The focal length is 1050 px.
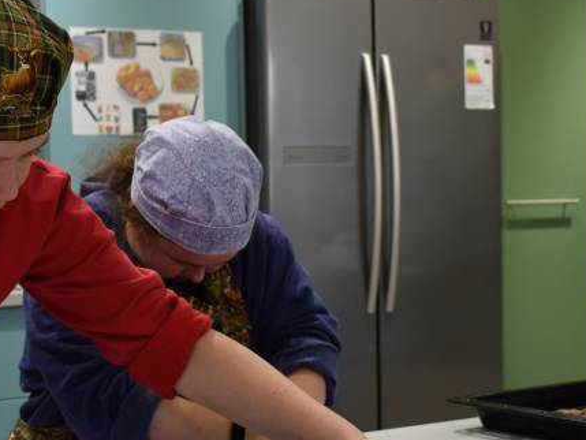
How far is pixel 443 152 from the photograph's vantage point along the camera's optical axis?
12.2 ft

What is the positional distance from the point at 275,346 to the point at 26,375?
0.42m

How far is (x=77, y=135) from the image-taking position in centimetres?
314

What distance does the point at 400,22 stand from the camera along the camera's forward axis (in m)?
3.61

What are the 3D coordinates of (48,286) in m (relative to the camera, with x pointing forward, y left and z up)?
(1.36, 0.32, -0.09)

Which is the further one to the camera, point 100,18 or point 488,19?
point 488,19

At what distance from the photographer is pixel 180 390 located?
53.6 inches

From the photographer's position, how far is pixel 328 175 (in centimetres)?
345

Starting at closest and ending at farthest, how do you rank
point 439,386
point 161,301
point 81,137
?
point 161,301 → point 81,137 → point 439,386

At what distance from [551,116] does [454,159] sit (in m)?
0.65

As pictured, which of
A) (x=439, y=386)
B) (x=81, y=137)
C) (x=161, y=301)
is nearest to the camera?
(x=161, y=301)

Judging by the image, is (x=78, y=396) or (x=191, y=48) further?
(x=191, y=48)

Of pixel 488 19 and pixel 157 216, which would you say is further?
pixel 488 19

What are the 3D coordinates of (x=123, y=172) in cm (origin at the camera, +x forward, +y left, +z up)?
(165, 27, 7)

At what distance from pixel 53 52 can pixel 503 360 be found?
3152 millimetres

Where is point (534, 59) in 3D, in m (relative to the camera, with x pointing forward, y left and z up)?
(4.14, -0.90, 0.60)

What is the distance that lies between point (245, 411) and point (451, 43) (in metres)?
2.59

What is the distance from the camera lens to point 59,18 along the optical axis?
3127mm

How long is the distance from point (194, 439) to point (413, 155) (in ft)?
7.49

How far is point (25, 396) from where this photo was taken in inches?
117

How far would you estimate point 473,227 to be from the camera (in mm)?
3788

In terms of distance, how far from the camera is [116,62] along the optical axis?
10.6 feet

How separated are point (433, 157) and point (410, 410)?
2.83 feet
